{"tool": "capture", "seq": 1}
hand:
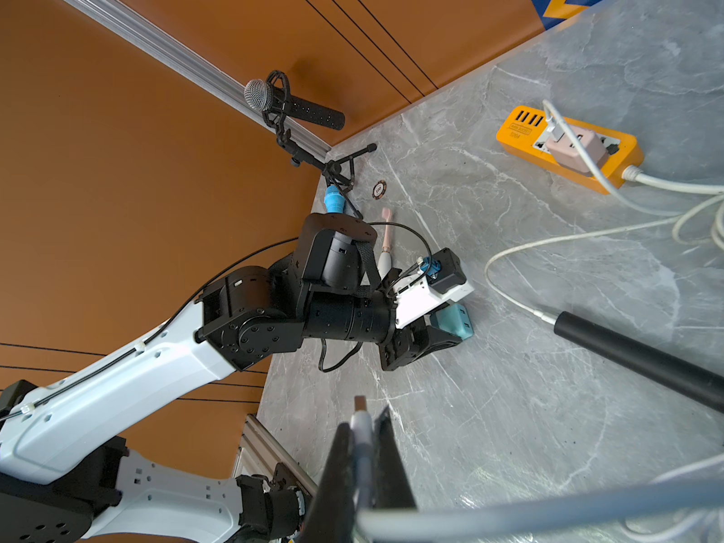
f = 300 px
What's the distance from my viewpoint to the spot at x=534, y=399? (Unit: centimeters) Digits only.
32.6
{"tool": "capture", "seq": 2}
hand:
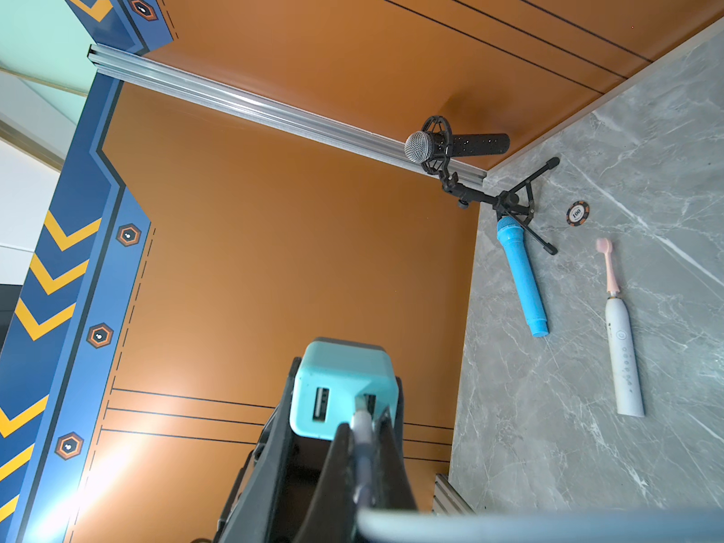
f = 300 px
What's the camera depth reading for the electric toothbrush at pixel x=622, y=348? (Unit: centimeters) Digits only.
38.1
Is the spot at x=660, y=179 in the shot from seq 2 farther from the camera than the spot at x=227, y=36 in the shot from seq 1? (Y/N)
N
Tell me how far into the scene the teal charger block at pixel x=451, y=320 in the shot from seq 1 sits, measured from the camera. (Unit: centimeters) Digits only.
38.3
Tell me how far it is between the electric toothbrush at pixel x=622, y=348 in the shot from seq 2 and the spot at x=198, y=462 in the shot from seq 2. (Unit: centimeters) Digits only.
77.3
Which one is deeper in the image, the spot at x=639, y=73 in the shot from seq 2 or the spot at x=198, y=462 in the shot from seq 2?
spot at x=198, y=462 in the shot from seq 2
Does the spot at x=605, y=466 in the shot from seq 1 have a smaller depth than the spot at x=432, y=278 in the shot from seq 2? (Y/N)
Y
